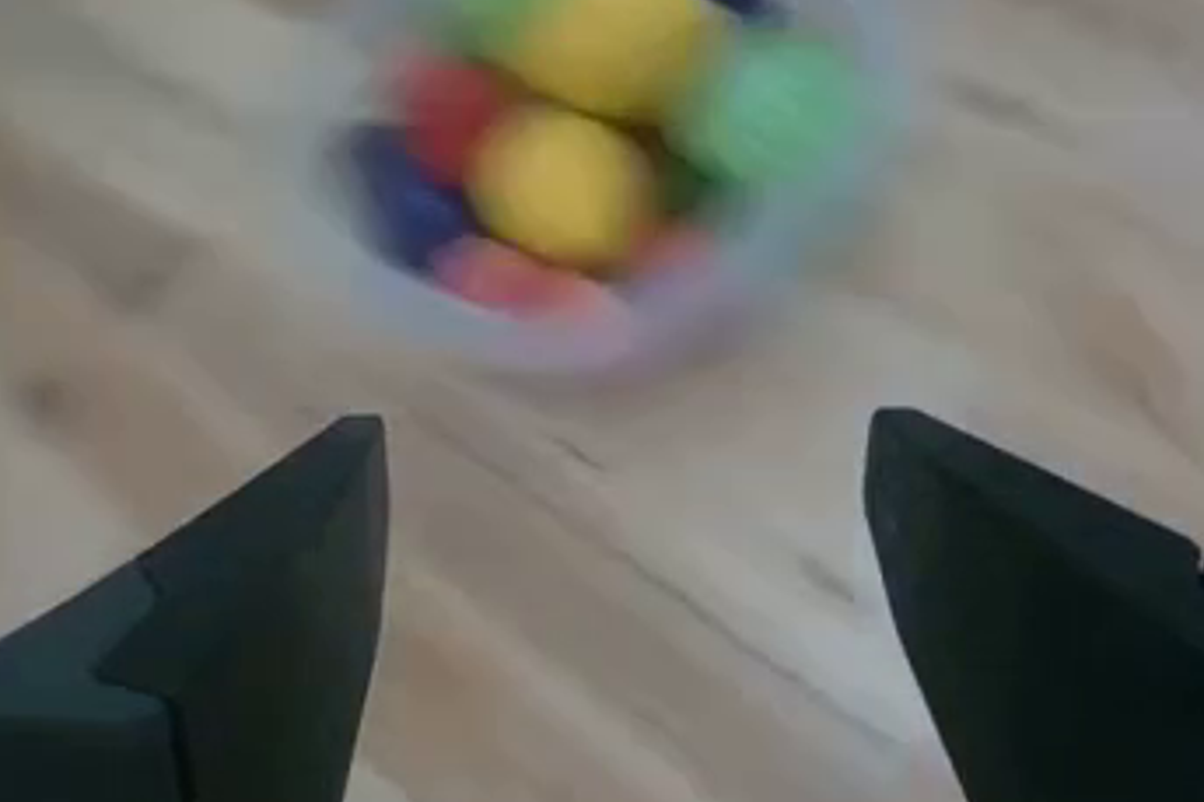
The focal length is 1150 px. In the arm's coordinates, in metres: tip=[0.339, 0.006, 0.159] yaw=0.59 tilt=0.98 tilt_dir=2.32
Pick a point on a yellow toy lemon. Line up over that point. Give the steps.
Yellow toy lemon: at (561, 169)
Spot straight below the gripper: (764, 793)
Gap right in the picture: about -0.033 m
Gap up in the picture: about 0.150 m
Picture right, in the arm's axes = (cos(yaw), sin(yaw)) = (cos(0.59), sin(0.59)) = (0.831, 0.556)
Picture up, in the arm's axes = (-sin(yaw), cos(yaw)) = (-0.556, 0.831)
Move = gap right * picture right + gap up * picture up = -0.033 * (0.831, 0.556) + 0.150 * (-0.556, 0.831) = (-0.111, 0.106) m
Target = tip + move = (0.339, 0.006) + (-0.111, 0.106) = (0.228, 0.112) m
Distance to move = sqrt((-0.111)^2 + 0.106^2) = 0.153 m
Lined up before the move (within 0.02 m)? 0.153 >= 0.02, so no
